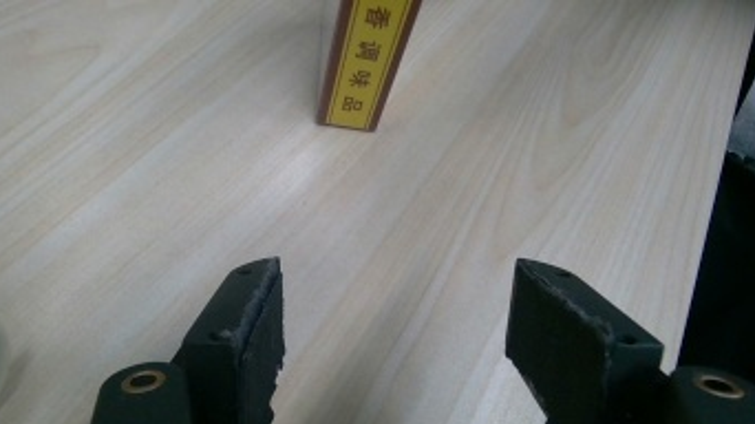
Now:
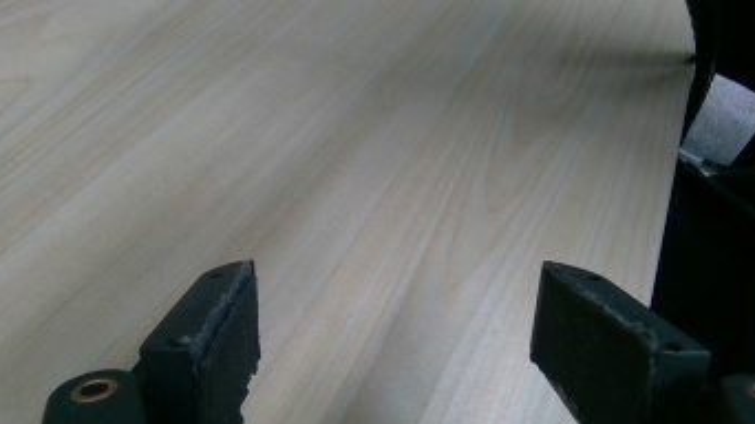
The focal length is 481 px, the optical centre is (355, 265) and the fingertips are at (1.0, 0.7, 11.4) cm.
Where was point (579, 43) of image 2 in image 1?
[631, 23]
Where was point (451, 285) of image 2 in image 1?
[497, 257]
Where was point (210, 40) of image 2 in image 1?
[267, 14]
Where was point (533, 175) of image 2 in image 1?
[580, 155]
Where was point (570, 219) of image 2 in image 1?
[617, 198]
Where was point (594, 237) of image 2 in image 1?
[641, 217]
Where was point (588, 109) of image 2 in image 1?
[638, 89]
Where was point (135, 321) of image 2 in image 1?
[198, 276]
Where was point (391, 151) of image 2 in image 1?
[441, 127]
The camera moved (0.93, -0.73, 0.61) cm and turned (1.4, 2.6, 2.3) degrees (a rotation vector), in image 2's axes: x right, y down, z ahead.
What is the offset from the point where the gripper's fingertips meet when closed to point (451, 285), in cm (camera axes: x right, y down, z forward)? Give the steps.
In image 1: (497, 257)
Lens distortion: small
Corrected for the turn = (497, 257) rotated by (-1.4, -2.6, -2.3) degrees = (473, 264)
Disparity in x = 473 − 451 = 22 px
Pixels from centre = 473 − 355 = 118 px
Depth = (focal length × move right − pixels from centre × move ahead) / disparity = (481 × 0.93 − 118 × 0.61) / 22 = (447.33 − 71.98) / 22 = 375.35 / 22 = 17.1 cm
Right of the camera = (x − centre x) × depth / focal length = (451 − 355) × 17.1 / 481 = 3.4 cm
Down from the camera = (y − centre y) × depth / focal length = (285 − 265) × 17.1 / 481 = 0.7 cm
From the fingertips = (right, down, depth) − fingertips = (3.4, 0.7, 17.1) − (1.0, 0.7, 11.4) = (2.4, 0.0, 5.7) cm
If I closed now, would that point be between the fingertips? no
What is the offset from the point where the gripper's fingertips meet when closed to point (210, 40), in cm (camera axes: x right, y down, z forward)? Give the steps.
In image 1: (267, 14)
Lens distortion: small
Corrected for the turn = (267, 14) rotated by (-1.4, -2.6, -2.3) degrees = (236, 31)
Disparity in x = 236 − 210 = 26 px
Pixels from centre = 236 − 355 = -119 px
Depth = (focal length × move right − pixels from centre × move ahead) / disparity = (481 × 0.93 − (-119) × 0.61) / 26 = (447.33 − (-72.59)) / 26 = 519.92 / 26 = 20.0 cm
Right of the camera = (x − centre x) × depth / focal length = (210 − 355) × 20.0 / 481 = -6.0 cm
Down from the camera = (y − centre y) × depth / focal length = (40 − 265) × 20.0 / 481 = -9.4 cm
From the fingertips = (right, down, depth) − fingertips = (-6.0, -9.4, 20.0) − (1.0, 0.7, 11.4) = (-7.0, -10.1, 8.6) cm
If I closed now, would that point be between the fingertips? no
